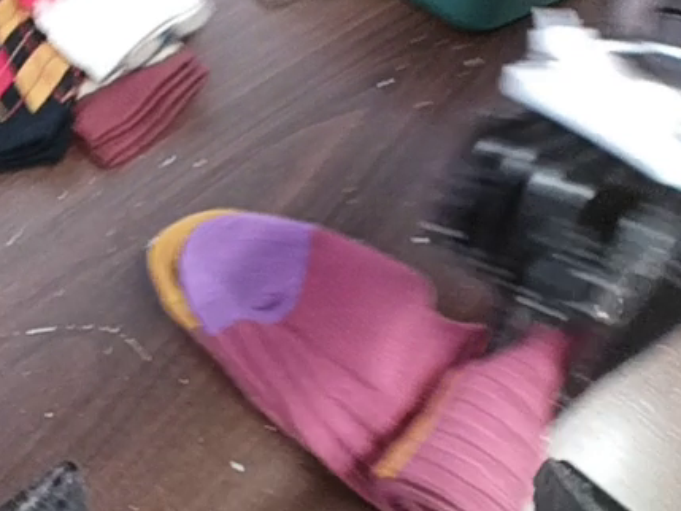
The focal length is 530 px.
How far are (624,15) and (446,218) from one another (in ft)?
1.419

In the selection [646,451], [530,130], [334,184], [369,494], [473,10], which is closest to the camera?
[530,130]

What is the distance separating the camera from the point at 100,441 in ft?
0.562

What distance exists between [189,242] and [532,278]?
0.438 feet

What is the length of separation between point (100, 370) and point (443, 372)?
12.7 cm

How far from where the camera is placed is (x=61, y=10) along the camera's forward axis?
258 mm

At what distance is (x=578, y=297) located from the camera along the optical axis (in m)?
0.073

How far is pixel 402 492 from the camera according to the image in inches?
5.65

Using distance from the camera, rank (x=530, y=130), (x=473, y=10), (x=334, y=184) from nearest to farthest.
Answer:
(x=530, y=130) → (x=334, y=184) → (x=473, y=10)

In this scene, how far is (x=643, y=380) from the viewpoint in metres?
0.205

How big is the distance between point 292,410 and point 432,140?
16.1 centimetres

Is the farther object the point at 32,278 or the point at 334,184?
the point at 334,184

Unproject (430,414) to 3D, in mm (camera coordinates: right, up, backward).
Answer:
(28, -49, -158)

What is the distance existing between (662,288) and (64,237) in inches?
9.00

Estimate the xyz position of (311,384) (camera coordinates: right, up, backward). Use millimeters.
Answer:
(-9, -44, -176)

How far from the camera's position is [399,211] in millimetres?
242

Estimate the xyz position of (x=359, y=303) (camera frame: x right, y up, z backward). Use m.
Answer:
(0.007, -0.017, -0.190)

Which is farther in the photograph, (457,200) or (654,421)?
(654,421)

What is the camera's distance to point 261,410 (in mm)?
185

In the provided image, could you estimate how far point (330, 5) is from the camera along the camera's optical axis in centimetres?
33.9

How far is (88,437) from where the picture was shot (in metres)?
0.171

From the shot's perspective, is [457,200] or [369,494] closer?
[457,200]

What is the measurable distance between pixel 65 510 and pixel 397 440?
0.112 metres
